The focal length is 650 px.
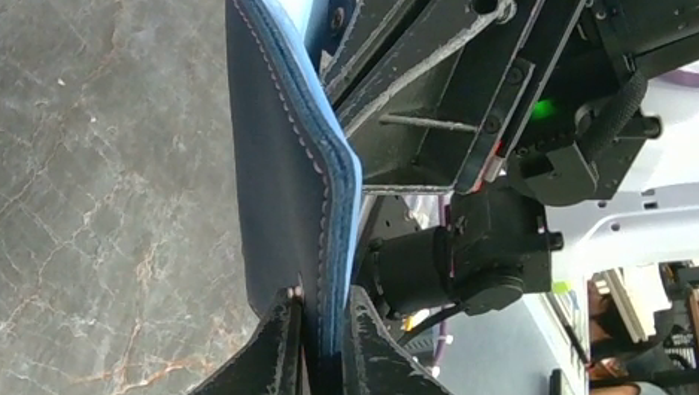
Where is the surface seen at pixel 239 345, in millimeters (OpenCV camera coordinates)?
(-65, 87, 376)

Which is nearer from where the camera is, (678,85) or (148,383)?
(148,383)

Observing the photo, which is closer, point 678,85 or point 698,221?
point 678,85

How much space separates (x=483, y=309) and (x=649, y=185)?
0.16 m

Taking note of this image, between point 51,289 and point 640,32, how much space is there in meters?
0.28

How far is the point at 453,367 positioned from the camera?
613mm

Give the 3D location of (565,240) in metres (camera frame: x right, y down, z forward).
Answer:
(0.143, 0.029, 0.430)

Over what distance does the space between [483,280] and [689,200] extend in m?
0.14

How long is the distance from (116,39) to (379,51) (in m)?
0.23

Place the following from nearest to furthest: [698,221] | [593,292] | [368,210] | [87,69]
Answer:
[87,69] < [698,221] < [368,210] < [593,292]

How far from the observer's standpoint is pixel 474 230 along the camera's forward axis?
449mm

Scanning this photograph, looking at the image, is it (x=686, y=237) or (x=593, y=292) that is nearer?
(x=686, y=237)

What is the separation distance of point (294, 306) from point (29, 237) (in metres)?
0.20

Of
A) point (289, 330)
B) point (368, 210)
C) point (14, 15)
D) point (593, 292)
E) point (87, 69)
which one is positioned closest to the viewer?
point (289, 330)

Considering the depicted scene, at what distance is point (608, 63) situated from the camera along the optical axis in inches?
11.76

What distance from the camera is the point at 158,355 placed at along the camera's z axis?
32.4 cm

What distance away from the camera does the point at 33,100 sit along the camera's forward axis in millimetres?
305

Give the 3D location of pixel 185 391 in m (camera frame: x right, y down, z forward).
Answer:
(-0.086, 0.102, 0.331)

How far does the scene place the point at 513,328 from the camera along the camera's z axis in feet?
2.58

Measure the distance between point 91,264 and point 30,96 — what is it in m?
0.09

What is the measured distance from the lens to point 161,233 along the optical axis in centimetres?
34.9

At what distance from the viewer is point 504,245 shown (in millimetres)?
433

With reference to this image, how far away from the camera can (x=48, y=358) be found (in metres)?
0.27
